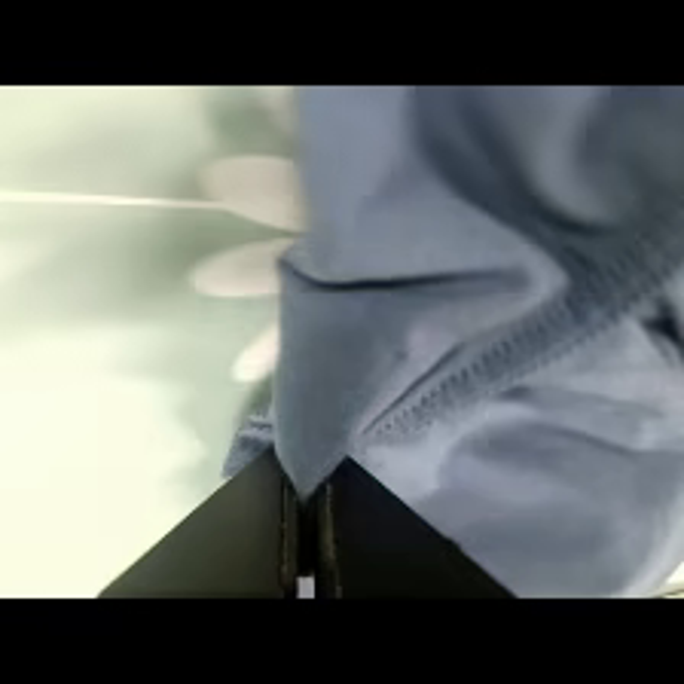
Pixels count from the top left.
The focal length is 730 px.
range to the point at column 193, row 200: 14.4 centimeters
the point at column 93, row 483 camera distance: 18.0 centimeters
measured depth of the point at column 297, row 224: 15.6 centimeters
measured depth of the point at column 303, row 154: 14.5 centimeters
